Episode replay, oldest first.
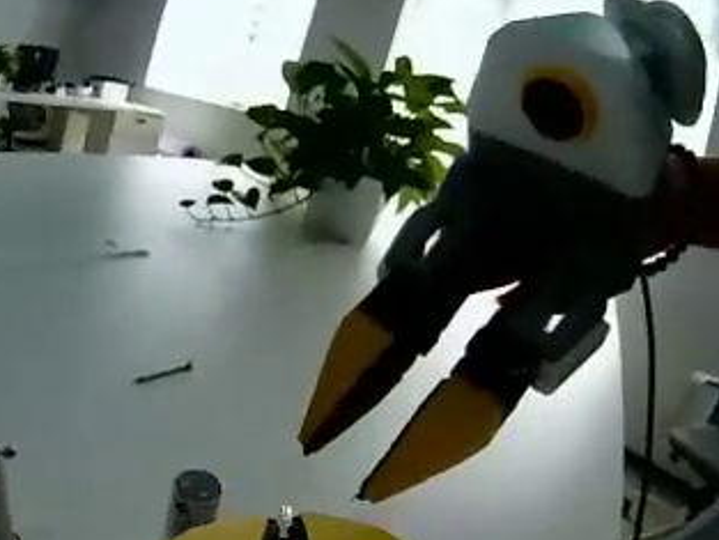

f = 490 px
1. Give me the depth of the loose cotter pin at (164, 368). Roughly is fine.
approximately 34 cm
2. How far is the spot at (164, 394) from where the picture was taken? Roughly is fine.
approximately 31 cm
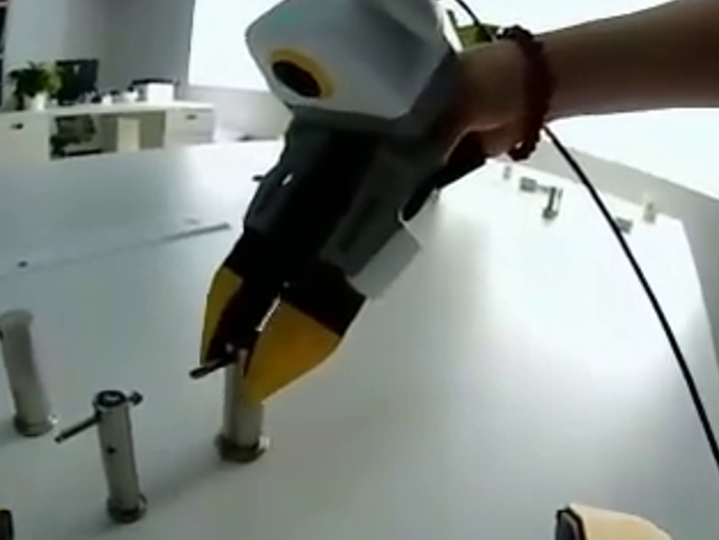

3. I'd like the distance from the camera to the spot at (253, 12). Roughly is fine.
approximately 357 cm
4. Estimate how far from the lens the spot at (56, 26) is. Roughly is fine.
approximately 408 cm
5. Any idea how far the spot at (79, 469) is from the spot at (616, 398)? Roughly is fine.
approximately 37 cm
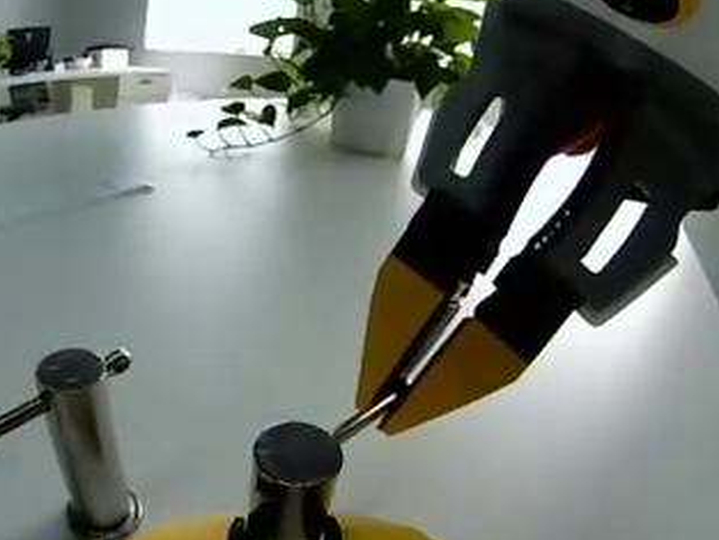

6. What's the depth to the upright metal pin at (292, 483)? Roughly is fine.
approximately 9 cm
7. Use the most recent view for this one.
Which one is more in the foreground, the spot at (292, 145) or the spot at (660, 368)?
the spot at (660, 368)
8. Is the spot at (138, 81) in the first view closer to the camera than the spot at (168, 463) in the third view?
no
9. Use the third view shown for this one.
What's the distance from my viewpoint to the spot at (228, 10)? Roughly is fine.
approximately 325 cm
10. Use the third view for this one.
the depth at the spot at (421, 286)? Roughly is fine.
approximately 13 cm
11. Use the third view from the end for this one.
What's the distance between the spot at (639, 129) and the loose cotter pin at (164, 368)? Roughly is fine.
approximately 33 cm
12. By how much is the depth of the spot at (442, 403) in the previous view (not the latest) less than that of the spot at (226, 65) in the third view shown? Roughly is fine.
308 cm
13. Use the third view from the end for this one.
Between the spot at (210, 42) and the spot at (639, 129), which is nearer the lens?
the spot at (639, 129)
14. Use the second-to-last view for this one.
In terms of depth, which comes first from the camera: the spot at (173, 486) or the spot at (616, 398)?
the spot at (173, 486)
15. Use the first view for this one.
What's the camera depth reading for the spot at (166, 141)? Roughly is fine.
approximately 390 cm
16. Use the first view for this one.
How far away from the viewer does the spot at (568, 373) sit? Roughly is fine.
approximately 15 cm
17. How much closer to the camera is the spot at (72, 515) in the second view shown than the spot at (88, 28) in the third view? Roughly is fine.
402 cm
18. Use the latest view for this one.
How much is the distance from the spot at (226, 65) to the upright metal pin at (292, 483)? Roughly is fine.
approximately 379 cm
